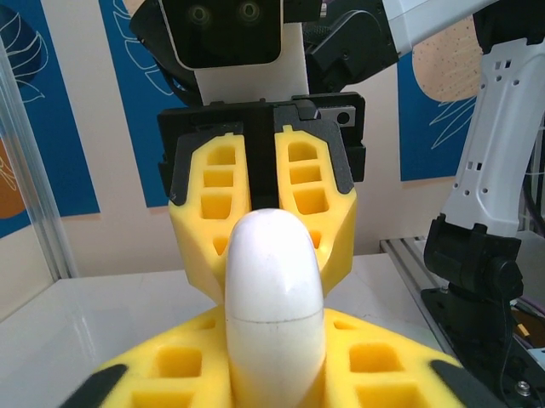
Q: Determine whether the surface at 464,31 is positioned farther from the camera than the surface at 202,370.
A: Yes.
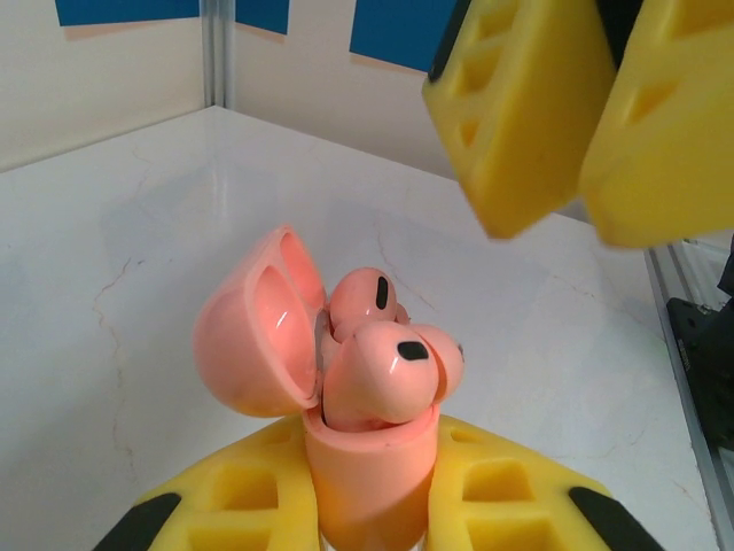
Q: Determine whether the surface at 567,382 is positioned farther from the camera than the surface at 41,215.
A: No.
